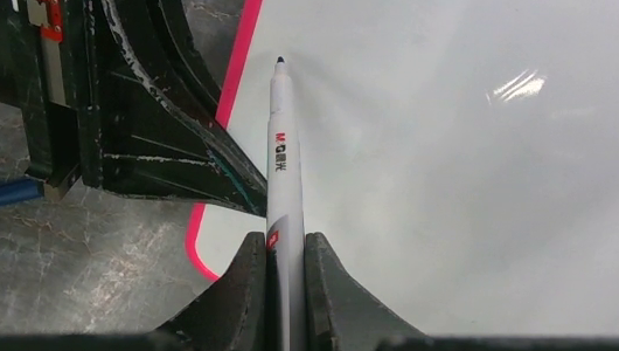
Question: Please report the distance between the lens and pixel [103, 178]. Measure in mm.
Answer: 221 mm

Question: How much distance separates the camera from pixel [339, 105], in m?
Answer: 0.204 m

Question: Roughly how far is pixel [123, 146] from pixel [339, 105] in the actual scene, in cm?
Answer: 9.5 cm

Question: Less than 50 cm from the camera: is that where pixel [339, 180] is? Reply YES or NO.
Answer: YES

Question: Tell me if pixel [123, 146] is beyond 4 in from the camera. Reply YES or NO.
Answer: YES

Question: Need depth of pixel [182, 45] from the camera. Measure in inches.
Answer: 8.4 in

